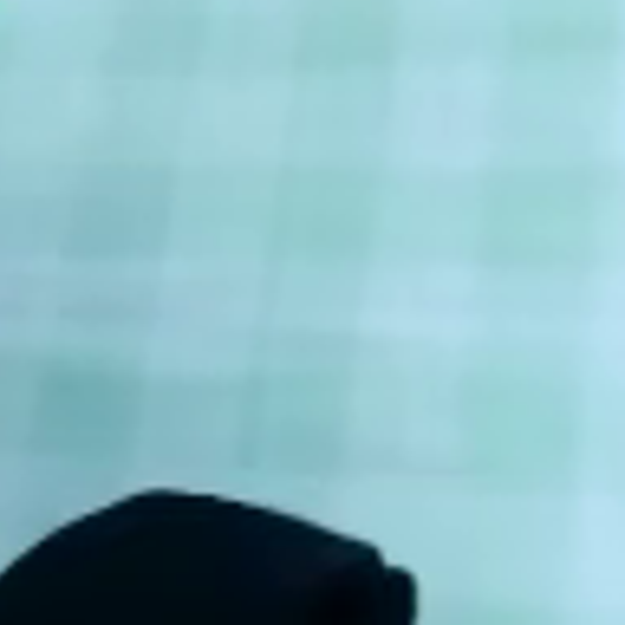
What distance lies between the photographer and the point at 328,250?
0.541 metres

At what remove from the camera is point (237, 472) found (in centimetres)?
51.7

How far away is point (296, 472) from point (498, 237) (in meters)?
0.107

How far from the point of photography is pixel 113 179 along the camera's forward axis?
0.574m

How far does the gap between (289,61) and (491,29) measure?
0.247ft

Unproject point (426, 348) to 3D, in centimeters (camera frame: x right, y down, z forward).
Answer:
(3.9, 1.3, 51.9)

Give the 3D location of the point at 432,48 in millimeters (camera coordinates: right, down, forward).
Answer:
(44, -95, 554)

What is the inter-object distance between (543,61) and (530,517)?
16.6 cm

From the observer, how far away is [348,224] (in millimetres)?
540

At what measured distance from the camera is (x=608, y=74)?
1.752ft

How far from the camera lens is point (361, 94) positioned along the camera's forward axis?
0.556 m

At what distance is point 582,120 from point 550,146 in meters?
0.014

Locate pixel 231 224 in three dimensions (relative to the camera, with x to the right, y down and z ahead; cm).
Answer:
(-3.0, -3.2, 55.5)

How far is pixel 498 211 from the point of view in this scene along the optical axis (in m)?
0.528

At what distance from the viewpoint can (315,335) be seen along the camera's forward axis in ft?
1.743

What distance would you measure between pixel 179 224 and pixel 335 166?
0.063 meters

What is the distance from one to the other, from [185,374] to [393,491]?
0.295ft

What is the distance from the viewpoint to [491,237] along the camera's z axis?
1.720ft
